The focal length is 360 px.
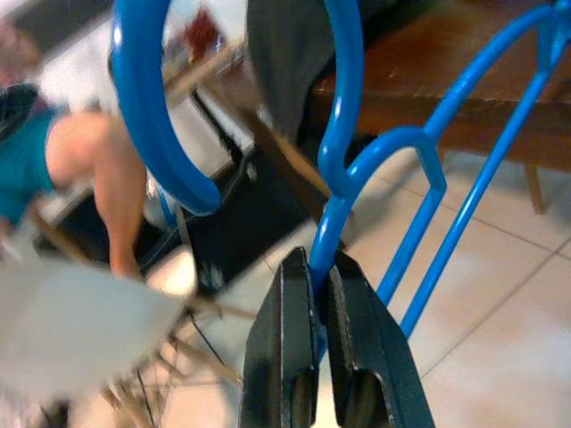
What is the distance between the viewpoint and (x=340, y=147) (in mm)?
88

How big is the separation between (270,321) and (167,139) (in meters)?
0.042

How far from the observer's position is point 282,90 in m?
0.485

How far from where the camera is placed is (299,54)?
1.463ft

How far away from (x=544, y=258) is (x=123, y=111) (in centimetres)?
97.2

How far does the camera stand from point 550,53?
17.7 centimetres

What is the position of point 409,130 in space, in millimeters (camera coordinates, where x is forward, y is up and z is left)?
(111, 24, -38)

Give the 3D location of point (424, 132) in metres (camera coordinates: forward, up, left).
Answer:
(0.119, 0.025, -0.046)

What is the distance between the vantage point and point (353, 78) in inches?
3.31

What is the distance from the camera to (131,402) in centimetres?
109.0

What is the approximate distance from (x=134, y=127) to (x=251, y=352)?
0.161 feet

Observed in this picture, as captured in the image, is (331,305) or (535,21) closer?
(331,305)

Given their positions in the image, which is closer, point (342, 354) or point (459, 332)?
point (342, 354)

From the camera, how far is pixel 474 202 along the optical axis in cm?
16.8

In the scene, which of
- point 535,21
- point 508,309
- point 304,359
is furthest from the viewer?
point 508,309

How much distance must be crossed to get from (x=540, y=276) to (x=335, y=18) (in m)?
0.922

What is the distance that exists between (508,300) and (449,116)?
2.742 ft

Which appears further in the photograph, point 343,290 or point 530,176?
point 530,176

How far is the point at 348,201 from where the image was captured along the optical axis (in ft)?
0.308

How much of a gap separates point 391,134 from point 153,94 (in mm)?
67

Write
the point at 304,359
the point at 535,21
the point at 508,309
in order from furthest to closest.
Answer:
1. the point at 508,309
2. the point at 535,21
3. the point at 304,359

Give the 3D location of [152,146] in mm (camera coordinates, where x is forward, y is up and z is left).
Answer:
(67, 12, 25)

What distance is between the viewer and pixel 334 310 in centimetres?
8.2
